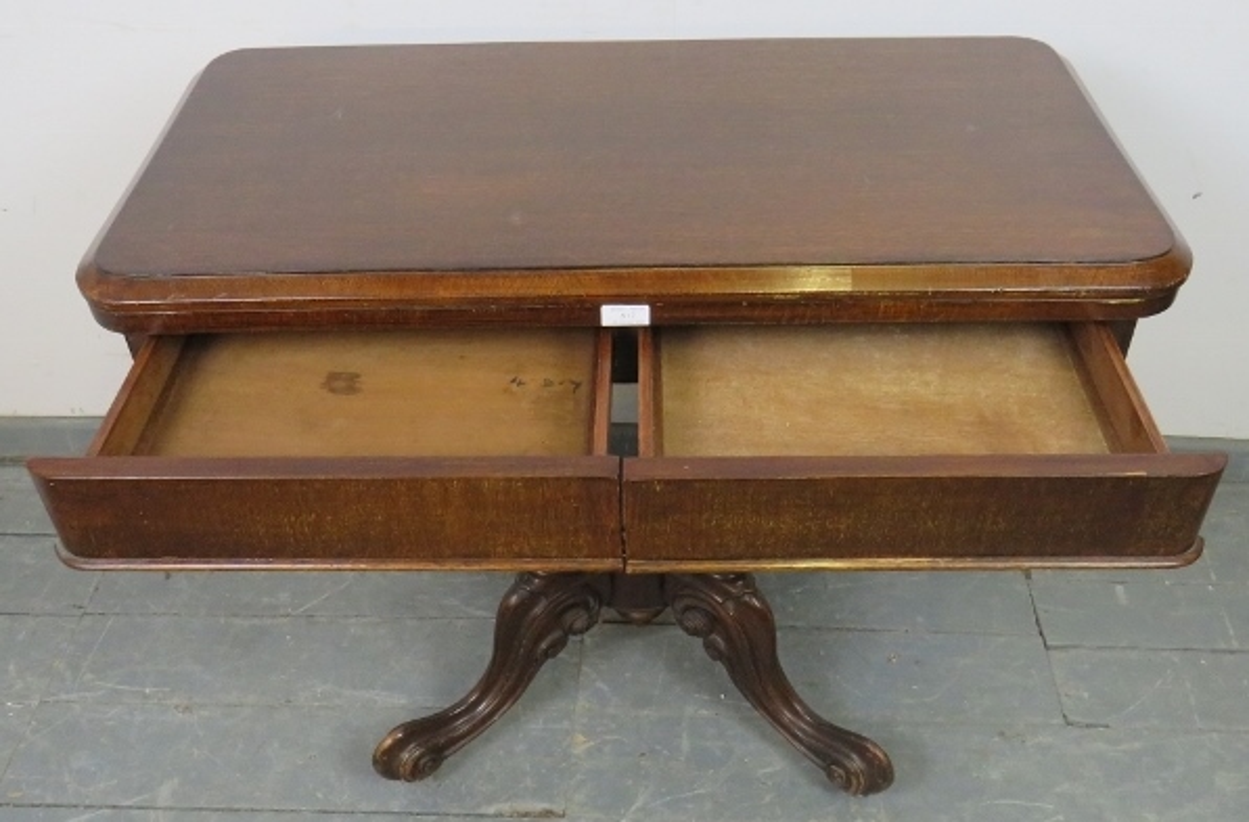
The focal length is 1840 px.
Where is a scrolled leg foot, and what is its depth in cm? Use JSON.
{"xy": [505, 672], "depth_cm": 187.4}
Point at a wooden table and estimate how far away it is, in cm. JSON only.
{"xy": [674, 264], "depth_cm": 147.1}
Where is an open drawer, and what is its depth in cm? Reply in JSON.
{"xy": [900, 450], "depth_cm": 148.5}
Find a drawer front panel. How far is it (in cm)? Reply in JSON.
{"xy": [917, 509], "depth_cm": 138.7}
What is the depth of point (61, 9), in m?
1.92
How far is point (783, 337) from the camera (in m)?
1.59
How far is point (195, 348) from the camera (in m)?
1.59
